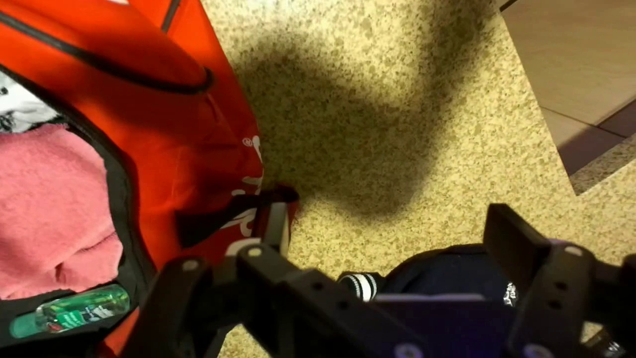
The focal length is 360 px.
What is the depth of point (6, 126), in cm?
27.6
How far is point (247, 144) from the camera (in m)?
0.294
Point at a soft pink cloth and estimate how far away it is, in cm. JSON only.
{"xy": [60, 244], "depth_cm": 31.0}
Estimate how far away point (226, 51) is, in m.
0.333
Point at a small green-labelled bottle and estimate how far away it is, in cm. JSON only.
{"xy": [82, 309], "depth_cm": 38.0}
